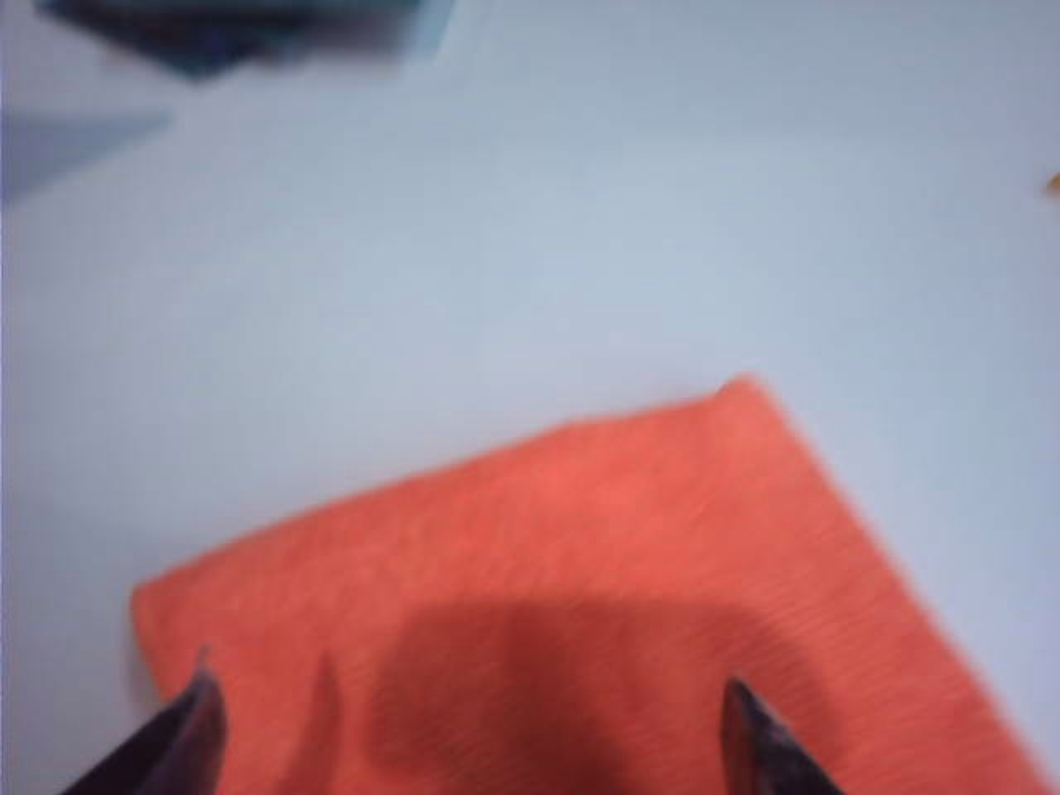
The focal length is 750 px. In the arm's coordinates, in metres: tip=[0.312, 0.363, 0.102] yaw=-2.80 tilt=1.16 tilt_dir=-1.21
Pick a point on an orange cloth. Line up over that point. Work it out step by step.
Orange cloth: at (524, 620)
Spot straight below the gripper: (503, 758)
Gap right in the picture ≈ 0.003 m
Gap up in the picture ≈ 0.023 m
Picture right, in the arm's axes = (cos(yaw), sin(yaw)) = (cos(-2.80), sin(-2.80)) = (-0.942, -0.335)
Picture up, in the arm's axes = (-sin(yaw), cos(yaw)) = (0.335, -0.942)
Move = gap right * picture right + gap up * picture up = 0.003 * (-0.942, -0.335) + 0.023 * (0.335, -0.942) = (0.005, -0.023) m
Goal = tip + move = (0.312, 0.363) + (0.005, -0.023) = (0.317, 0.340) m
Distance to move = sqrt(0.005^2 + (-0.023)^2) = 0.024 m
Lined up already (within 0.02 m)? 0.024 >= 0.02, so no
